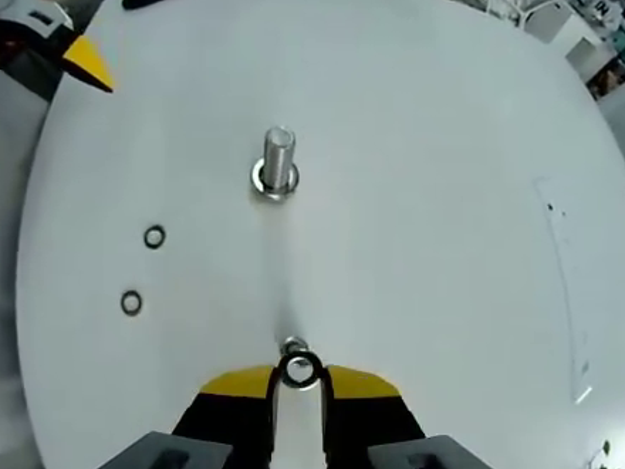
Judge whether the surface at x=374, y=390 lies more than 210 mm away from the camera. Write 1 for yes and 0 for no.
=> 0
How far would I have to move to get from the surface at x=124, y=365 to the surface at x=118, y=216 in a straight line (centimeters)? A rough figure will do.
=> Approximately 12 cm
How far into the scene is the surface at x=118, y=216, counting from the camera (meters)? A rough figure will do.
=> Approximately 0.20 m
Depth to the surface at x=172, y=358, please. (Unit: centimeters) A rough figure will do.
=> Approximately 18 cm
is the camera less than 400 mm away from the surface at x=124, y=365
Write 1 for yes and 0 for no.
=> 1
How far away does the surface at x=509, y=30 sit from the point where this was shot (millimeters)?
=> Approximately 465 mm
